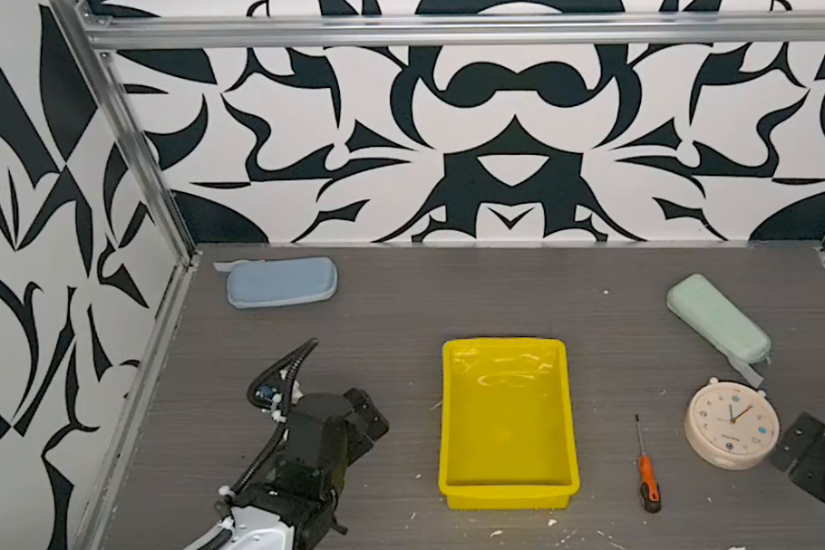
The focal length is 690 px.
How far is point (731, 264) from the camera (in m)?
1.265
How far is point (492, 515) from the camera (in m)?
0.918
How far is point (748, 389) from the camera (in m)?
1.010
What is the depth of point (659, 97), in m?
1.062
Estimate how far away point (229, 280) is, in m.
1.152
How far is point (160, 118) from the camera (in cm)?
106.8
